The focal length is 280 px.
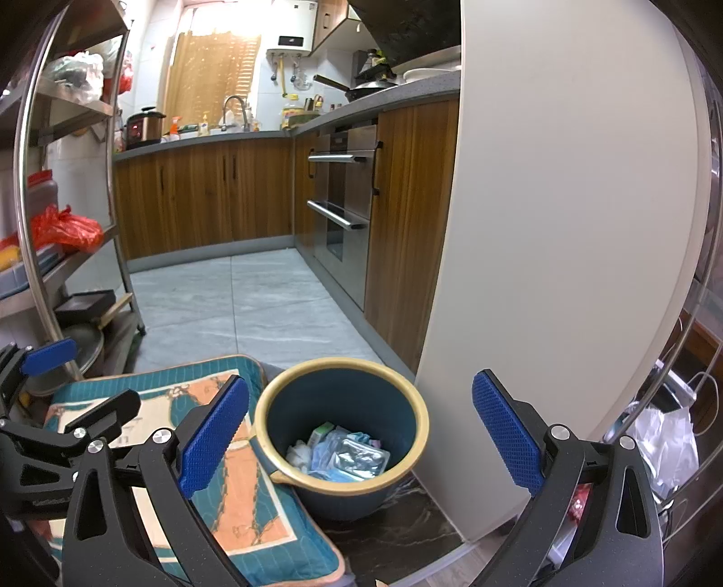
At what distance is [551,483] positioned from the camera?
44mm

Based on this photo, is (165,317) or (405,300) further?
(165,317)

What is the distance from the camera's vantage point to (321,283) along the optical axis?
1.349 meters

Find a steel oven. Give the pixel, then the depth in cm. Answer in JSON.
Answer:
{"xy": [343, 198], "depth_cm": 92.5}

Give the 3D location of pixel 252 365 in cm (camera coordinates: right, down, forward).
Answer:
(-21.9, 13.3, 51.6)

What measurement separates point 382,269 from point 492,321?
1.548 ft

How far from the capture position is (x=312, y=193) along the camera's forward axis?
1.253m

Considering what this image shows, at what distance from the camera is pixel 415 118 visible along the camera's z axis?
50.6 centimetres

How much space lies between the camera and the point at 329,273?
121.5 cm

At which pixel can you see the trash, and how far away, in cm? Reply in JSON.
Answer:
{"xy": [343, 456], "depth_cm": 43.1}

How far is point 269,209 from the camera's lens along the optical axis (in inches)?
63.48

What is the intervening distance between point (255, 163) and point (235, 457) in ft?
5.211

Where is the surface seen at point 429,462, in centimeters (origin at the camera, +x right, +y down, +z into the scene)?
(13.1, 32.0, 46.7)

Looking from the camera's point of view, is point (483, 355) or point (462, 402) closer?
point (483, 355)

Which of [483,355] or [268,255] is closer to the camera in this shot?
[483,355]

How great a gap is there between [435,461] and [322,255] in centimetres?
98.9

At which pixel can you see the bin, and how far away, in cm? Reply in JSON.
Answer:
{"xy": [417, 398], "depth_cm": 41.2}

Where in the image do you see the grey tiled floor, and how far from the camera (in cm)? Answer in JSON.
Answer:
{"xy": [253, 298], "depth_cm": 119.0}

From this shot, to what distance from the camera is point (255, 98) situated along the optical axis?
1.610 meters

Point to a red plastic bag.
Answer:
[68, 228]

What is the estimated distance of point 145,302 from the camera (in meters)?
1.072

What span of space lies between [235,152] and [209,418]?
5.589 ft
